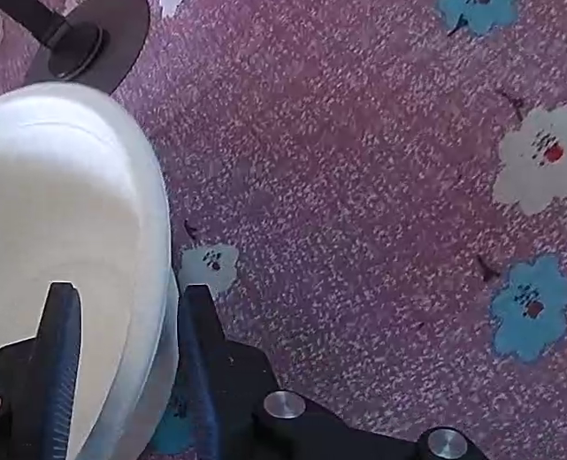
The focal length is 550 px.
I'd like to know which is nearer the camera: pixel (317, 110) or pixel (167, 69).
pixel (317, 110)

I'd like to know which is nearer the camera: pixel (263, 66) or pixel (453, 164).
pixel (453, 164)

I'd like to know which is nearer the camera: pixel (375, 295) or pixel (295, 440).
pixel (295, 440)

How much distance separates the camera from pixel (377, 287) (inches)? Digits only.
5.4

